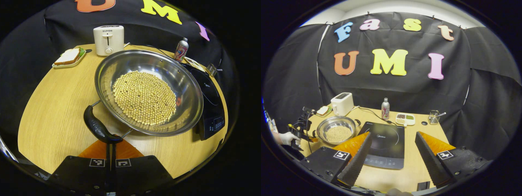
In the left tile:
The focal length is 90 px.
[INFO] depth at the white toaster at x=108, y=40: 24.7 centimeters
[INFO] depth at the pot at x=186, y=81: 23.0 centimeters
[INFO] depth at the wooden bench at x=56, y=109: 16.5 centimeters
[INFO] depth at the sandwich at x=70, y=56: 24.8 centimeters
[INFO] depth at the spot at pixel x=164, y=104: 22.4 centimeters
